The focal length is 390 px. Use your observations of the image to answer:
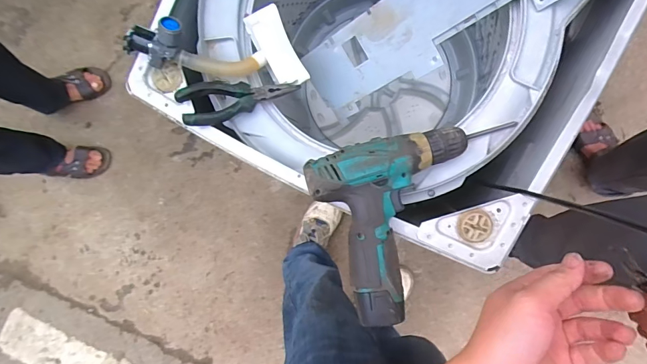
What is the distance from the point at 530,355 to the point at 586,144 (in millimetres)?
1072

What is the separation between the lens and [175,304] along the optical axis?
1311 mm

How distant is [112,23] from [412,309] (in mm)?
1357

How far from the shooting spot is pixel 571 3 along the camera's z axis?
0.450 metres

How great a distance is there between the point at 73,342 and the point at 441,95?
4.706 ft

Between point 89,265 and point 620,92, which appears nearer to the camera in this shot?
point 620,92

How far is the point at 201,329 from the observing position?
1.312m

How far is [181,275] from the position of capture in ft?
4.313

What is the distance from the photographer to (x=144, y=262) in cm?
132.6

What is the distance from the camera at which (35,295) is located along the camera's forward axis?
1.315 metres

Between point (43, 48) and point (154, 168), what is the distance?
54.9 cm

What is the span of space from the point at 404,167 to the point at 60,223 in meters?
1.382

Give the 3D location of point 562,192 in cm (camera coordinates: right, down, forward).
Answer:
(73.0, 3.1, 117.4)

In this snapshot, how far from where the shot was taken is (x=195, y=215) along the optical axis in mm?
1292

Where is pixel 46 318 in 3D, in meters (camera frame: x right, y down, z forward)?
(-0.943, 0.466, 1.324)

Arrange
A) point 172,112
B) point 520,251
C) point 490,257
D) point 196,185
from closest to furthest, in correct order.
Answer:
1. point 490,257
2. point 172,112
3. point 520,251
4. point 196,185

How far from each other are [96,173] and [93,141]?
0.107 m

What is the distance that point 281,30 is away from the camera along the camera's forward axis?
490mm

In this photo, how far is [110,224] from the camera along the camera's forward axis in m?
1.328

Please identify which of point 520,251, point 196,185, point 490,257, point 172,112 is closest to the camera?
point 490,257

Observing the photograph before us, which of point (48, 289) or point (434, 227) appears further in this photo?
point (48, 289)

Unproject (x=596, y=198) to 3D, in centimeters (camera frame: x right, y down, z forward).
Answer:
(81.6, 4.9, 114.8)

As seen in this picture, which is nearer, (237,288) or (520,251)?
(520,251)
